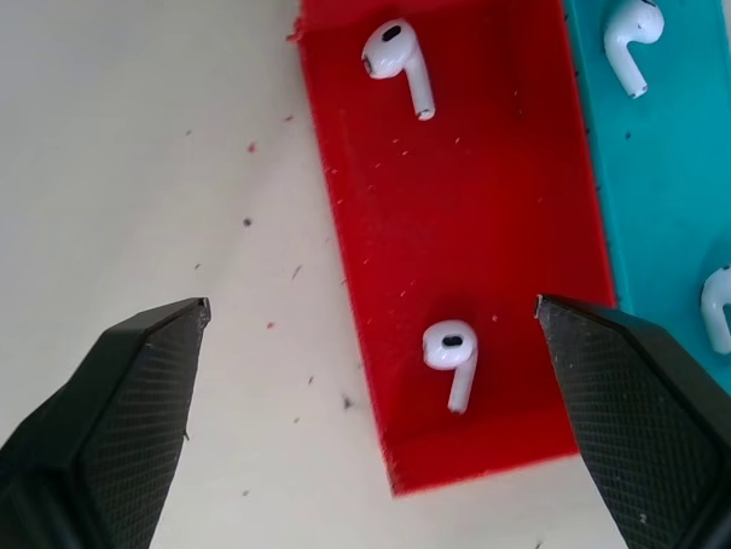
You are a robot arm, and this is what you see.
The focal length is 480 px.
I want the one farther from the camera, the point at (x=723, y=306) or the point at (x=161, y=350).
the point at (x=723, y=306)
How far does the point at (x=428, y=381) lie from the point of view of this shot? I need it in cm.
20.2 cm
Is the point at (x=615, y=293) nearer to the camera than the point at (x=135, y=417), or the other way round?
the point at (x=135, y=417)
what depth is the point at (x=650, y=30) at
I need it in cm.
18.1 cm
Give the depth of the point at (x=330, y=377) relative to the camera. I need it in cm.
20.2 cm
